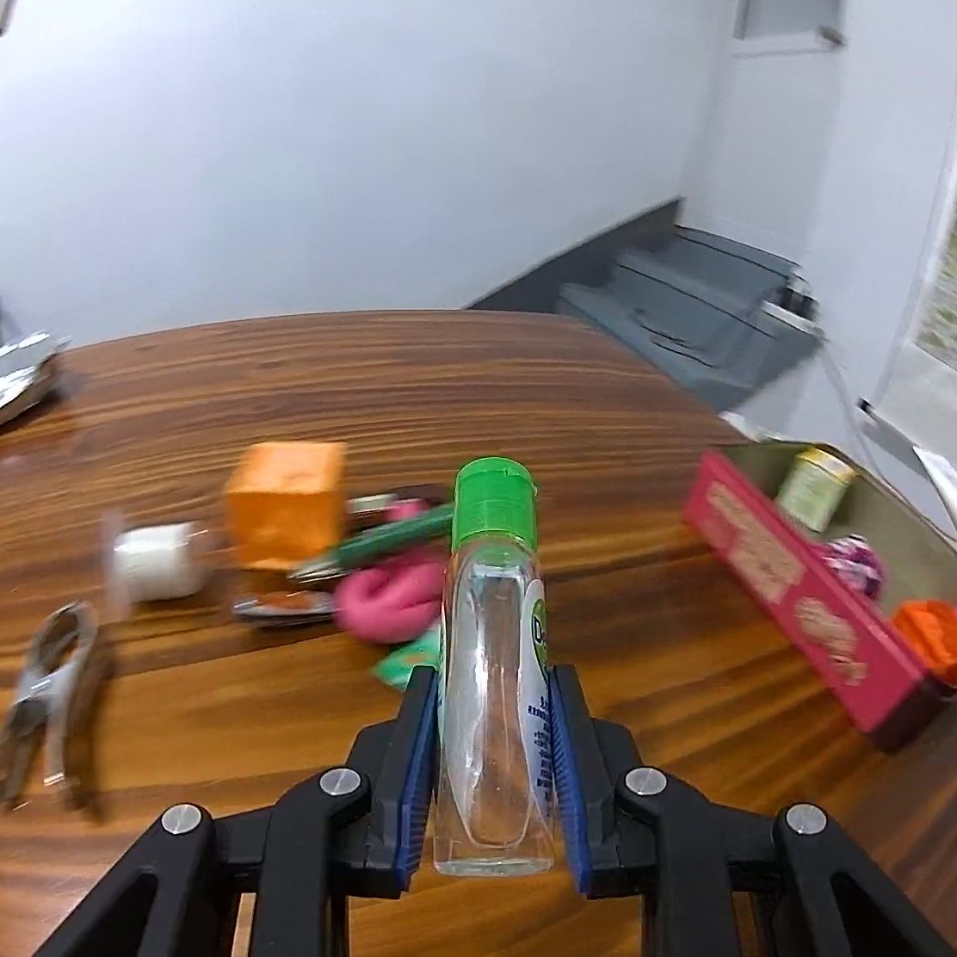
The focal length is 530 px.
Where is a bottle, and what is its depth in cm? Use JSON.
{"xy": [493, 802], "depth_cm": 9.1}
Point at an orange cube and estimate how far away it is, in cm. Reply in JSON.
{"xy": [282, 495], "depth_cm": 25.5}
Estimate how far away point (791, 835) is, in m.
0.062
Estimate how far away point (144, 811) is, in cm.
16.2
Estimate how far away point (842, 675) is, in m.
0.255
